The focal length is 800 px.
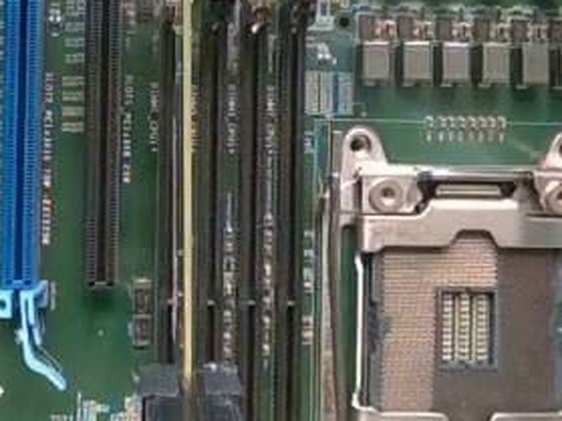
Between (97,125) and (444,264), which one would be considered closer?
(97,125)

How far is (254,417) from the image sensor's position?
0.211 m

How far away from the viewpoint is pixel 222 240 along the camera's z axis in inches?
8.14

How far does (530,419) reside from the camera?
225 millimetres

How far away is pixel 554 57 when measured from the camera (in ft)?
0.721

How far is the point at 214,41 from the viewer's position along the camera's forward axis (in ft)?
0.659

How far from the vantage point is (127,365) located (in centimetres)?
20.7

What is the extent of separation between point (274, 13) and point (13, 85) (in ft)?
0.225

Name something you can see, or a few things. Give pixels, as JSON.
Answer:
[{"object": "ram", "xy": [190, 178]}]

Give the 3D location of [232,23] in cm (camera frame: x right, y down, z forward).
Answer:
(-1.2, -4.7, 19.9)

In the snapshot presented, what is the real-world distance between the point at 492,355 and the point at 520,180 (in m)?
0.046

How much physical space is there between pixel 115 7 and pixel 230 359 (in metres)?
0.095

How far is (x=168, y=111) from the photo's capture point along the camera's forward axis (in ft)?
0.664

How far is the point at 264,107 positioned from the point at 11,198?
0.225 feet

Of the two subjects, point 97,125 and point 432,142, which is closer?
point 97,125

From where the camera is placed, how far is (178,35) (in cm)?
20.1

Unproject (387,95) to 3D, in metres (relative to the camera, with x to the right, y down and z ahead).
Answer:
(0.027, -0.031, 0.215)

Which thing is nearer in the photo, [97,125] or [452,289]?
[97,125]
